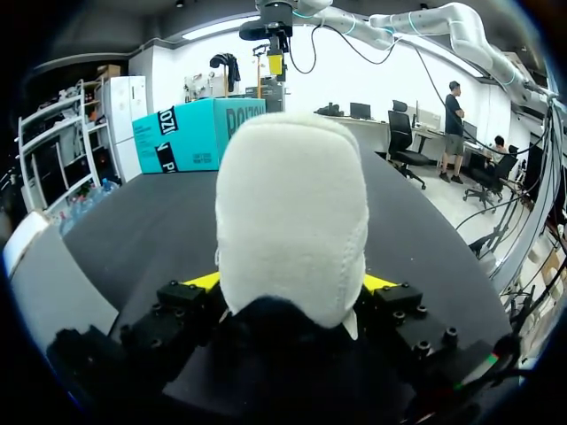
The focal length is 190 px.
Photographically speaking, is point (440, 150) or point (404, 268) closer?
point (404, 268)

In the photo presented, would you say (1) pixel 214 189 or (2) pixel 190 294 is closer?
(2) pixel 190 294

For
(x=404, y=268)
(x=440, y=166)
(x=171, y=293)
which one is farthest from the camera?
(x=440, y=166)

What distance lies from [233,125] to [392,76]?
3334 millimetres

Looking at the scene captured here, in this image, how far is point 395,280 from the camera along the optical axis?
0.14 metres

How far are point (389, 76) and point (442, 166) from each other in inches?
76.88

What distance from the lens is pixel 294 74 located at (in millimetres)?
2486

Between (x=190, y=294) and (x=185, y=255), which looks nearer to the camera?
(x=190, y=294)

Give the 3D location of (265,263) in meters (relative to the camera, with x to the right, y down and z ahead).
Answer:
(-0.007, 0.017, 0.057)

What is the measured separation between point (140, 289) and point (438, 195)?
2.77 m

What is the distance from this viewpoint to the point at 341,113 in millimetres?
2610

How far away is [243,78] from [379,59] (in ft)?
7.67

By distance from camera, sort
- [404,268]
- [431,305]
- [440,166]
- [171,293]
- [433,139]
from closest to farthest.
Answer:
[171,293] → [431,305] → [404,268] → [433,139] → [440,166]

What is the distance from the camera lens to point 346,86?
8.118 ft

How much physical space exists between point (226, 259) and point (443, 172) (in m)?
3.80

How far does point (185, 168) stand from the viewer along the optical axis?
0.38 metres

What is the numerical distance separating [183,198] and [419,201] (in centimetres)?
39.5

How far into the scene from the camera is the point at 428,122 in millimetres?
2437

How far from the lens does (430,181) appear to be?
2.27m

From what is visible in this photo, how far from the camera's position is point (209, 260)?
163 mm

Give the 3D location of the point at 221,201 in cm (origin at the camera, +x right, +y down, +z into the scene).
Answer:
(-2.3, -0.2, 6.0)

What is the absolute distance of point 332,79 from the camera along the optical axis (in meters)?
2.45

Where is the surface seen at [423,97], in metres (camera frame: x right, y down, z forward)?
(2.447, -1.998, 2.257)
